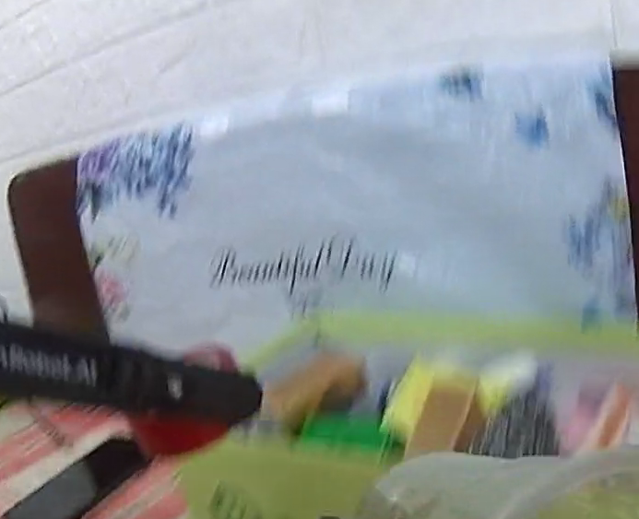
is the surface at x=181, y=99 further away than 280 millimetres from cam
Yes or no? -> yes
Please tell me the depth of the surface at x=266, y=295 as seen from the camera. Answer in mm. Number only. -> 525
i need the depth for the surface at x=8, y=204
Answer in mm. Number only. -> 733
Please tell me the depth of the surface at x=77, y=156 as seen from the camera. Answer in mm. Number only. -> 629
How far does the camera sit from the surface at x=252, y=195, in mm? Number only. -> 508
